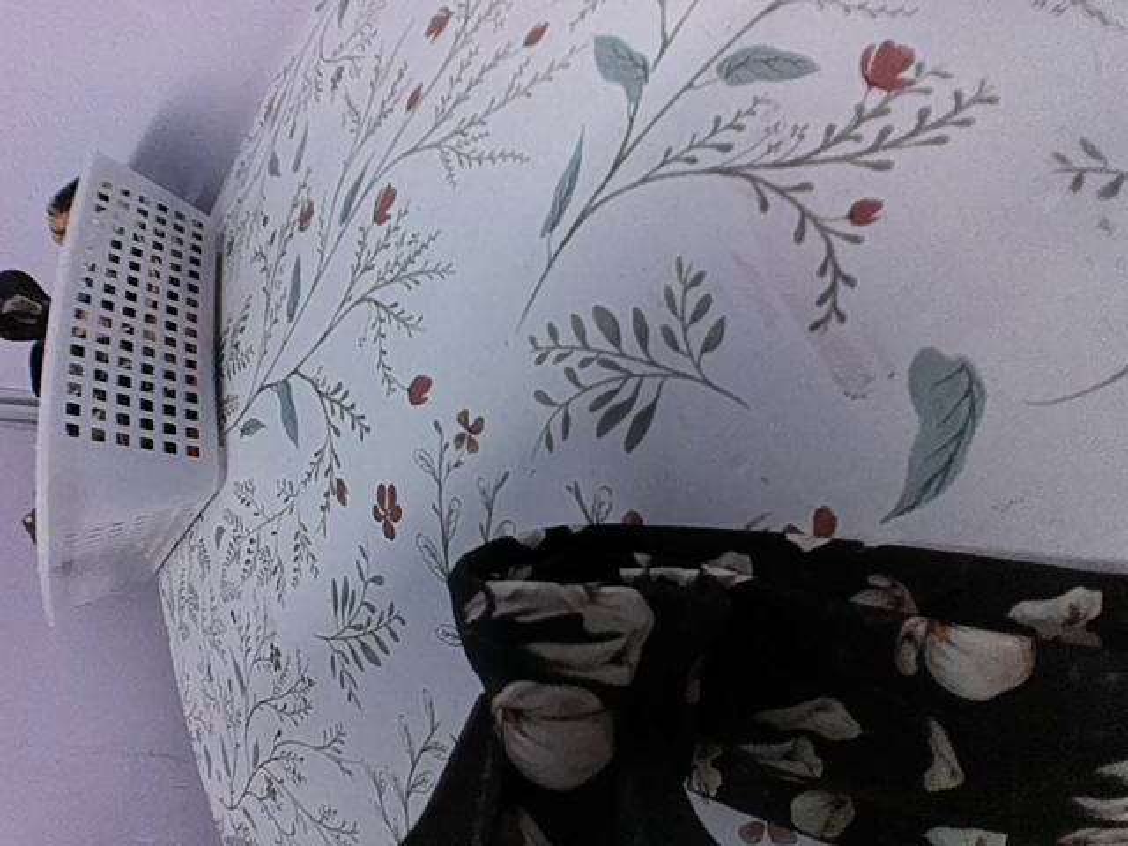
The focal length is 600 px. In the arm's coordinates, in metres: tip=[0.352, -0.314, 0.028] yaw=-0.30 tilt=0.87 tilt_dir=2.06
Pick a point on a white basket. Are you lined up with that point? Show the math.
White basket: pixel (133, 371)
Where the gripper would land if it went straight down: (644, 680)
Gap right in the image ≈ -0.264 m
Gap up in the image ≈ 0.095 m
Image right, in the arm's axes = (cos(yaw), sin(yaw)) = (cos(-0.30), sin(-0.30)) = (0.955, -0.296)
Image up, in the arm's axes = (-sin(yaw), cos(yaw)) = (0.296, 0.955)
Move = gap right × image right + gap up × image up = -0.264 × (0.955, -0.296) + 0.095 × (0.296, 0.955) = (-0.224, 0.169) m
Target = tip + move = (0.352, -0.314) + (-0.224, 0.169) = (0.128, -0.145) m
Length of the move = √((-0.224)² + 0.169²) = 0.281 m
Lined up (within 0.02 m)? 0.281 ≥ 0.02, so no
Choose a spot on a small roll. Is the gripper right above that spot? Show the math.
Small roll: pixel (601, 670)
Where the gripper would land if it went straight down: (644, 680)
Gap right in the image ≈ 0.019 m, ignoring height (the point only appears left of the landing spot because of the viewpoint)
Gap up in the image ≈ 0.016 m
Image right, in the arm's axes = (cos(yaw), sin(yaw)) = (cos(-0.30), sin(-0.30)) = (0.955, -0.296)
Image up, in the arm's axes = (-sin(yaw), cos(yaw)) = (0.296, 0.955)
Move = gap right × image right + gap up × image up = 0.019 × (0.955, -0.296) + 0.016 × (0.296, 0.955) = (0.023, 0.010) m
Target = tip + move = (0.352, -0.314) + (0.023, 0.010) = (0.375, -0.304) m
Length of the move = √(0.023² + 0.010²) = 0.025 m
Lined up (within 0.02 m)? 0.025 ≥ 0.02, so no
